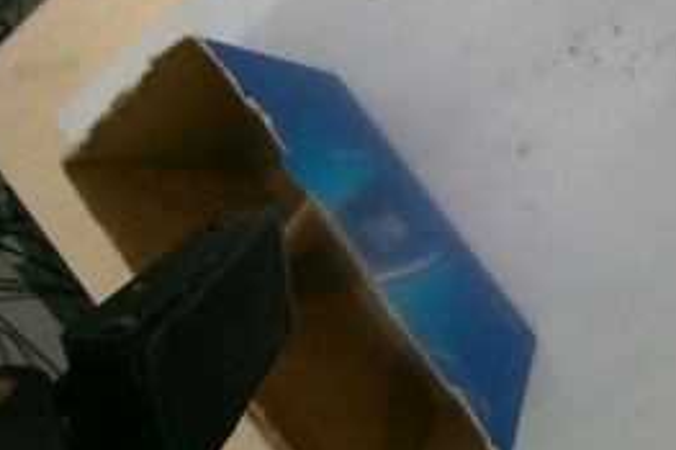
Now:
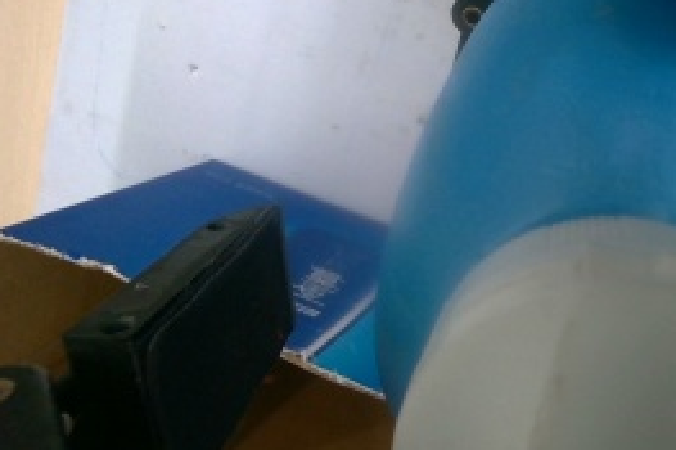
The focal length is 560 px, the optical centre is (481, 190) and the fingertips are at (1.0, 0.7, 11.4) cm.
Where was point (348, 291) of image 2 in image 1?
[410, 248]
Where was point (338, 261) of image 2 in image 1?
[405, 218]
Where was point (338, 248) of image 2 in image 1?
[406, 206]
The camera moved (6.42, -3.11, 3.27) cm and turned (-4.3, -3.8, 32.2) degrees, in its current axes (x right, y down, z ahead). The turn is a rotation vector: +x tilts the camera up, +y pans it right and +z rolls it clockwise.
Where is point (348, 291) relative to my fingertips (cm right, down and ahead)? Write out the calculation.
Same point in image 1: (410, 248)
Lens distortion: small
Without the rotation = (410, 248) rotated by (4.3, 3.8, -32.2) degrees = (476, 226)
Disparity in x = 476 - 348 = 128 px
Pixels from centre = 476 - 481 = -5 px
Depth = (focal length * move right - pixels from centre * move ahead) / disparity = (560 * 6.42 - (-5) * 3.27) / 128 = (3595.2 - (-16.35)) / 128 = 3611.55 / 128 = 28.2 cm
Right of the camera = (x - centre x) * depth / focal length = (348 - 481) * 28.2 / 560 = -6.7 cm
Down from the camera = (y - centre y) * depth / focal length = (291 - 190) * 28.2 / 560 = 5.1 cm
From the fingertips = (right, down, depth) - fingertips = (-6.7, 5.1, 28.2) - (1.0, 0.7, 11.4) = (-7.7, 4.4, 16.8) cm
Between the fingers? no
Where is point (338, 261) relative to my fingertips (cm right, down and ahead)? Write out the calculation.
Same point in image 1: (405, 218)
Lens distortion: small
Without the rotation = (405, 218) rotated by (4.3, 3.8, -32.2) degrees = (456, 204)
Disparity in x = 456 - 338 = 118 px
Pixels from centre = 456 - 481 = -25 px
Depth = (focal length * move right - pixels from centre * move ahead) / disparity = (560 * 6.42 - (-25) * 3.27) / 118 = (3595.2 - (-81.75)) / 118 = 3676.95 / 118 = 31.2 cm
Right of the camera = (x - centre x) * depth / focal length = (338 - 481) * 31.2 / 560 = -8.0 cm
Down from the camera = (y - centre y) * depth / focal length = (261 - 190) * 31.2 / 560 = 4.0 cm
From the fingertips = (right, down, depth) - fingertips = (-8.0, 4.0, 31.2) - (1.0, 0.7, 11.4) = (-9.0, 3.3, 19.8) cm
Between the fingers? no
